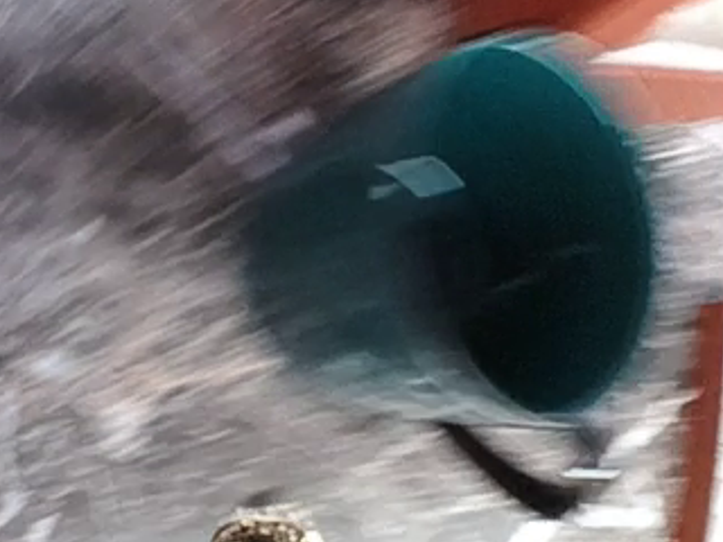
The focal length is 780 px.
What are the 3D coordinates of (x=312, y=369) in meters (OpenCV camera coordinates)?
(-0.013, 0.027, 0.212)

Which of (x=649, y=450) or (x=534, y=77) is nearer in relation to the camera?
(x=534, y=77)

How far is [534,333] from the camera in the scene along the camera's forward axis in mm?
216

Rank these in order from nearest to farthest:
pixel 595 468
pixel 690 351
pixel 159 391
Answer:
pixel 159 391, pixel 595 468, pixel 690 351

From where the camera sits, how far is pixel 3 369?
185mm

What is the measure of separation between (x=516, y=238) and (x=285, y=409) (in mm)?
85

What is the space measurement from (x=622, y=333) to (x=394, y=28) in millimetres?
137

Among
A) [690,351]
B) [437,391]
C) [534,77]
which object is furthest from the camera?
[690,351]

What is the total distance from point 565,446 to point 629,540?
0.06 metres

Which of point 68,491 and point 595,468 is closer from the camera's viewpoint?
point 68,491

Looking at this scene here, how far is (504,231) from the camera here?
0.772 ft

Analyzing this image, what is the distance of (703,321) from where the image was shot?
12.86 inches

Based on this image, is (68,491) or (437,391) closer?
(437,391)

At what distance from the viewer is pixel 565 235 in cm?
21.6

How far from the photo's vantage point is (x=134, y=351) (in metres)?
0.20

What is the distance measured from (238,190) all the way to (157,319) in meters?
0.05

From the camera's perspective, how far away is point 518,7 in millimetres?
241

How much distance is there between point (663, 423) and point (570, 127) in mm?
171

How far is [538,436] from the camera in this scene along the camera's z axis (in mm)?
275

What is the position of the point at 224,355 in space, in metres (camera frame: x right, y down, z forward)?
(-0.038, 0.024, 0.218)

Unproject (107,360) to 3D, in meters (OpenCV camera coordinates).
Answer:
(-0.067, 0.025, 0.200)

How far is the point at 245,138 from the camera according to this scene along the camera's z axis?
0.23m
